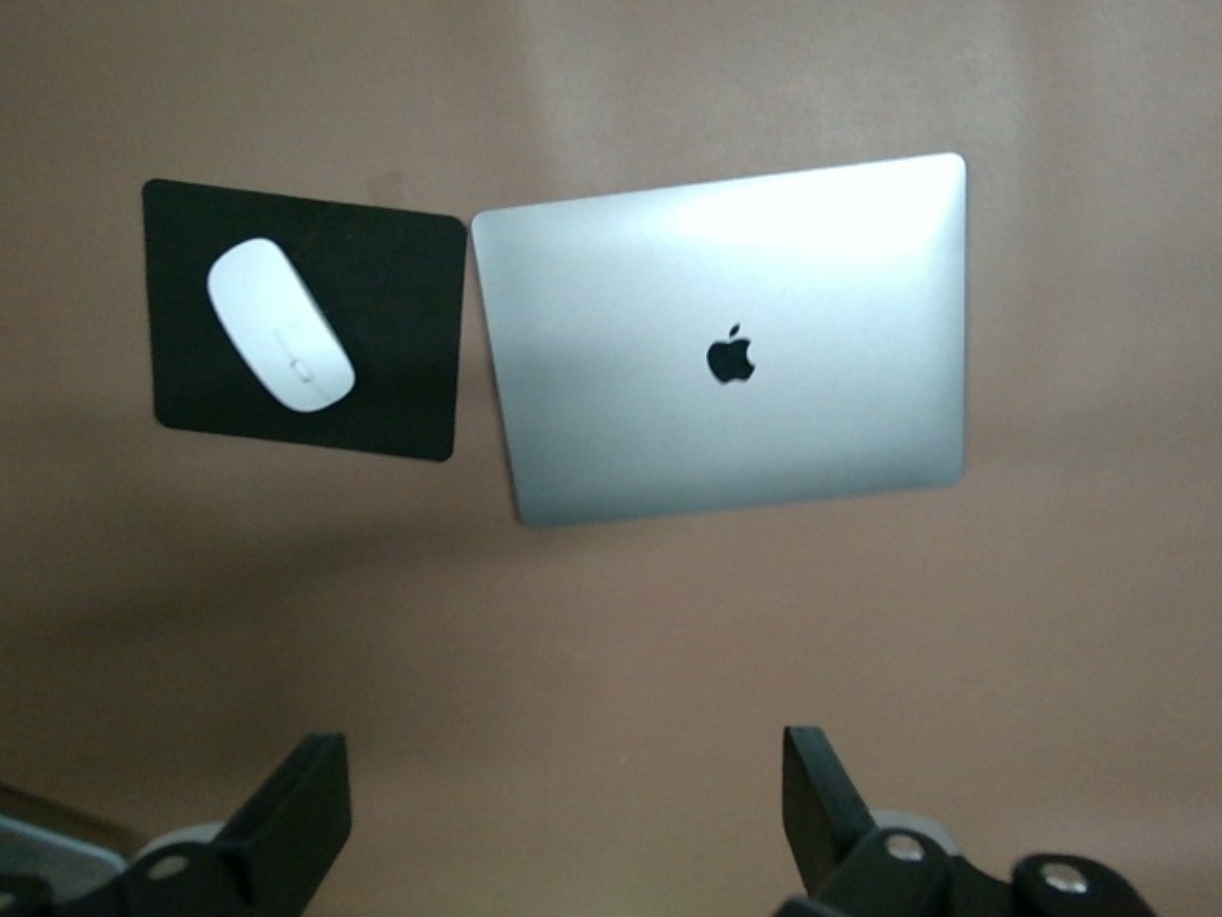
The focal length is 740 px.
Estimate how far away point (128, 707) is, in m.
0.571
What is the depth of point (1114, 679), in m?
0.548
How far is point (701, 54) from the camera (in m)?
0.434
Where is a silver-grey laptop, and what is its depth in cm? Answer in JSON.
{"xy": [745, 342], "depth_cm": 47.7}
